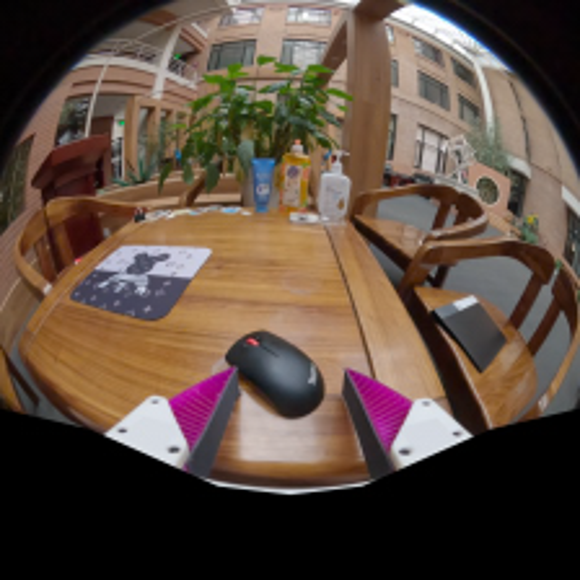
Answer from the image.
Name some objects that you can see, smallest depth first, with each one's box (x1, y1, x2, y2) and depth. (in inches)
black computer mouse: [225, 331, 324, 417]; 7.0 in
mouse pad: [70, 246, 212, 321]; 12.3 in
black notebook: [432, 295, 505, 373]; 20.0 in
yellow pump bottle: [280, 140, 311, 212]; 21.6 in
blue tube: [251, 158, 274, 212]; 22.3 in
white pump bottle: [318, 150, 352, 223]; 23.1 in
wooden chair: [352, 184, 487, 287]; 38.8 in

